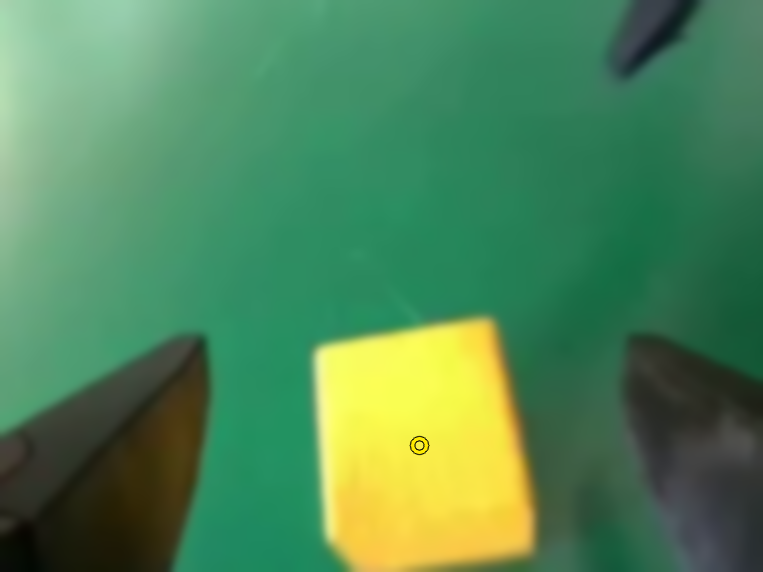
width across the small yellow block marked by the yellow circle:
2.8 centimeters
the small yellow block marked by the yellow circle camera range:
10.7 centimeters
